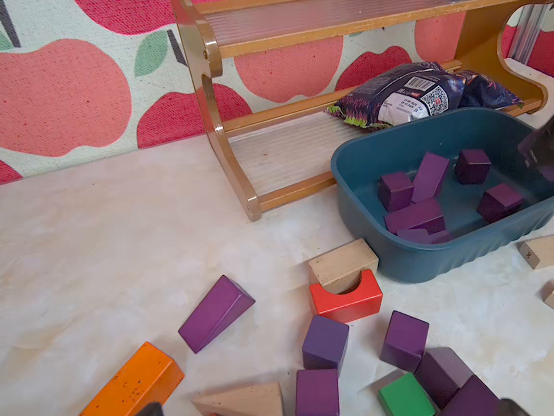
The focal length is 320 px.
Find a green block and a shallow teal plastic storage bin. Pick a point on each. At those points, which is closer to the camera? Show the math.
Green block: at (403, 397), depth ≈ 23.2 cm
Shallow teal plastic storage bin: at (390, 150), depth ≈ 37.3 cm
Comparison: 23.2 < 37.3
Closer to the camera: green block
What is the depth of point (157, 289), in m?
0.310
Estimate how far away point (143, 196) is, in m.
0.396
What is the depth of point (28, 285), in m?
0.312
